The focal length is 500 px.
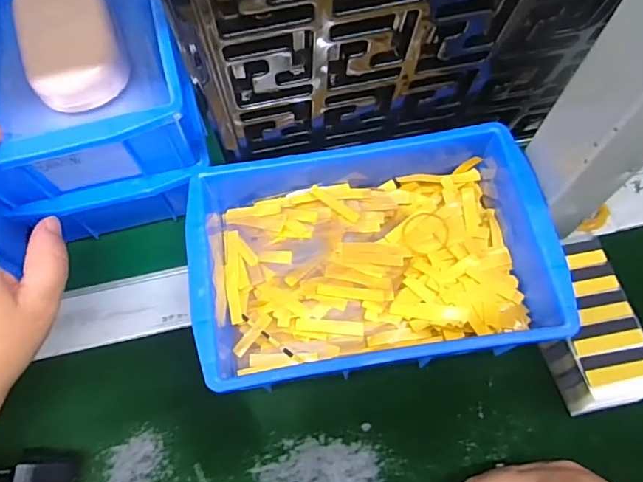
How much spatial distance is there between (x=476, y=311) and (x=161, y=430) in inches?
7.94

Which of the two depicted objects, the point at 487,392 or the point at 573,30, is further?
the point at 487,392

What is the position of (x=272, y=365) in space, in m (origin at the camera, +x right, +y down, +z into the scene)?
(-0.028, 0.071, 0.284)

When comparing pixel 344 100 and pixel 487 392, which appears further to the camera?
pixel 487 392

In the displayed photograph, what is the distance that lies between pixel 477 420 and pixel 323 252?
13.7 cm

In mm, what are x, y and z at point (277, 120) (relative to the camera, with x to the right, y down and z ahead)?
(-24, -66, 273)

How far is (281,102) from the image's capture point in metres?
0.26

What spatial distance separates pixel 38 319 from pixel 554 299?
26.7cm

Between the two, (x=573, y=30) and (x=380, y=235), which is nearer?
(x=573, y=30)

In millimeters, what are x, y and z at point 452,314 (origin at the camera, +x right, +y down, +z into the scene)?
(76, 43, 290)

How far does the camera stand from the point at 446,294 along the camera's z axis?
0.29 meters

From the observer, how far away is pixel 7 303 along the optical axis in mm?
230

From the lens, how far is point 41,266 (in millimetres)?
249

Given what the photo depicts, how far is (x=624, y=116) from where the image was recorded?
0.715 feet

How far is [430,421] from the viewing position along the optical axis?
300 mm

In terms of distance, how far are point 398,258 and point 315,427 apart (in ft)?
0.38

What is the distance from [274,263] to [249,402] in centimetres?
8.7

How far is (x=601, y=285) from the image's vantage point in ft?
1.01

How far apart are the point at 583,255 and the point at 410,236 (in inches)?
4.34

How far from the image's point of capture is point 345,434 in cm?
29.7

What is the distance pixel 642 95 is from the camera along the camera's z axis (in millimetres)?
206
